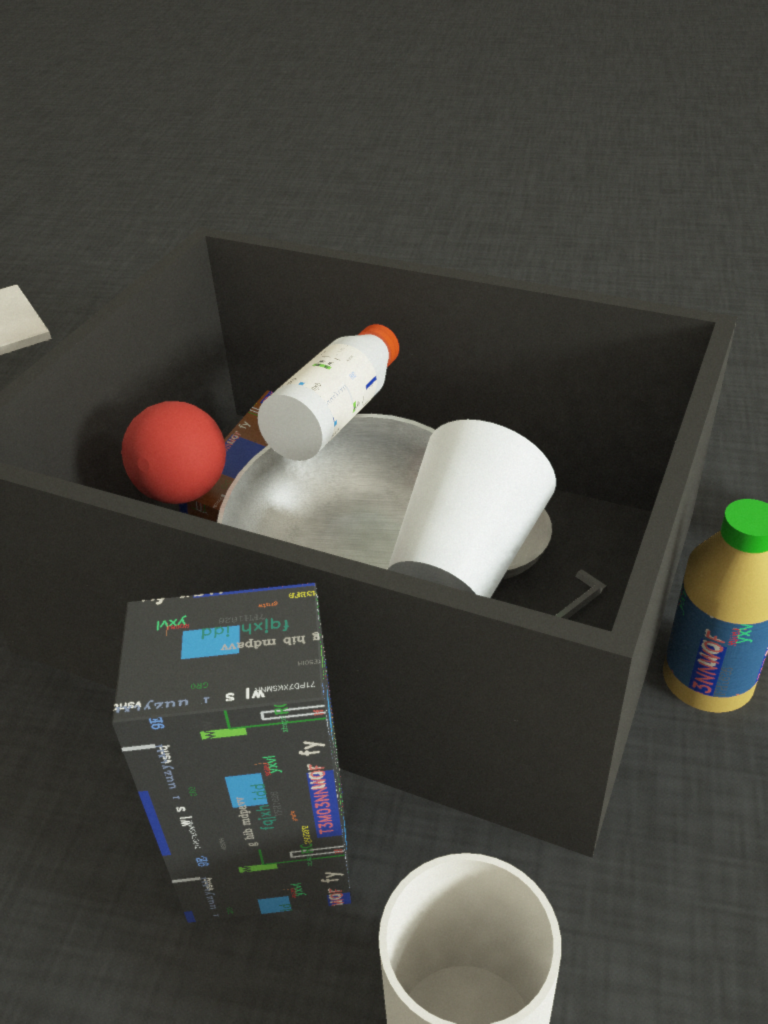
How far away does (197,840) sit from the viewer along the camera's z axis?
46.5 centimetres

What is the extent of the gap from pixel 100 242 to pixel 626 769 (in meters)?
0.849

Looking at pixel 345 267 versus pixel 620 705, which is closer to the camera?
pixel 620 705

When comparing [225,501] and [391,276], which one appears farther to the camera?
[391,276]

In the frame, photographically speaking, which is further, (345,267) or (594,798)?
(345,267)

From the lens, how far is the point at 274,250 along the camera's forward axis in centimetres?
72.3

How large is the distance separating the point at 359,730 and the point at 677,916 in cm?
19.3

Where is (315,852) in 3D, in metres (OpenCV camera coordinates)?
(-0.034, 0.168, 0.483)

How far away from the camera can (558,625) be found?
1.436 feet

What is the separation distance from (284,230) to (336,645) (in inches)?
28.90

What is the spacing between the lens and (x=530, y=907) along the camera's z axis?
419 mm

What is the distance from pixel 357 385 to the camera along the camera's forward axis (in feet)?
2.035

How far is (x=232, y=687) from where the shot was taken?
1.343 ft

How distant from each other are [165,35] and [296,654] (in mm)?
1594

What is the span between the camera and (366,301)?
0.719m

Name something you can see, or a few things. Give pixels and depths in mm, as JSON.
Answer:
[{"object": "bottle", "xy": [327, 393], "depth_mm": 596}, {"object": "hex key", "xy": [586, 596], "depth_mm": 666}]

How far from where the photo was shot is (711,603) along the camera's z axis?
54.9 cm

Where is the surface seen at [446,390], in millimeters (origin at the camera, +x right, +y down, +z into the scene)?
(47, -92, 741)
